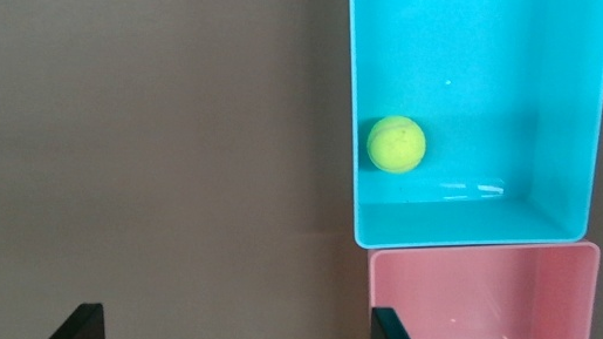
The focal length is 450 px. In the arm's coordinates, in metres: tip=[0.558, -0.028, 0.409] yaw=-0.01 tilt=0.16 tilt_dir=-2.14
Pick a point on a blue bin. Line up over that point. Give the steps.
Blue bin: pixel (596, 79)
Going straight down, the gripper lands at: (287, 116)
Gap right in the picture ≈ 0.303 m
Gap up in the picture ≈ 0.054 m
Picture right, in the arm's axes = (cos(yaw), sin(yaw)) = (cos(-0.01), sin(-0.01)) = (1.000, -0.010)
Picture up, in the arm's axes = (-sin(yaw), cos(yaw)) = (0.010, 1.000)
Move = gap right × picture right + gap up × picture up = 0.303 × (1.000, -0.010) + 0.054 × (0.010, 1.000) = (0.304, 0.051) m
Target = tip + move = (0.558, -0.028) + (0.304, 0.051) = (0.862, 0.023) m
Length of the move = √(0.304² + 0.051²) = 0.308 m
Lined up before moving (within 0.02 m)? 0.308 ≥ 0.02, so no
